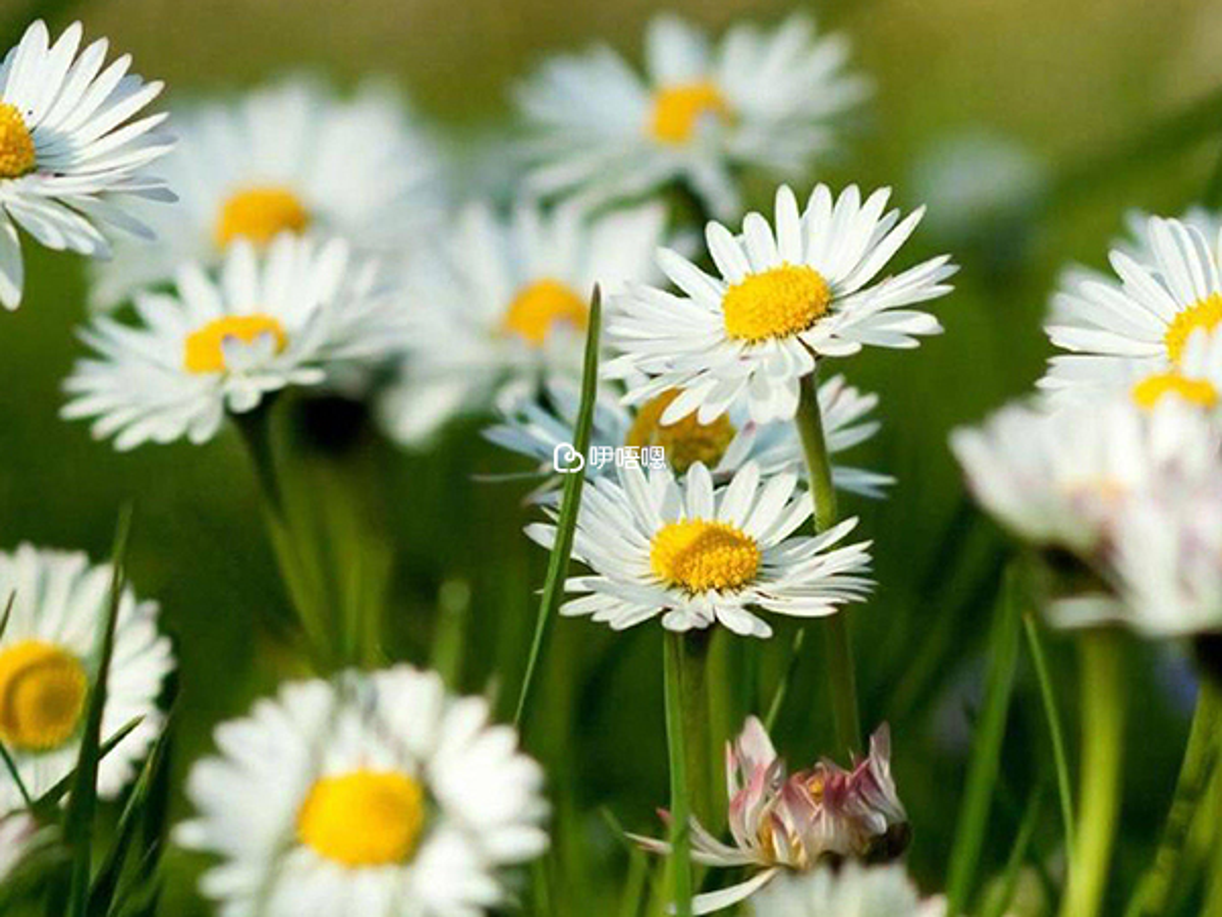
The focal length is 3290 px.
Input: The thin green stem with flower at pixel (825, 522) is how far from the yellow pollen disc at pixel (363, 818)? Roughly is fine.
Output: The distance is about 42 mm.
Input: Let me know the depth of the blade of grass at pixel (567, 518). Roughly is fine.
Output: 202 mm from the camera.
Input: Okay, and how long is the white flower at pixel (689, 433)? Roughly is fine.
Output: 27 mm, roughly.
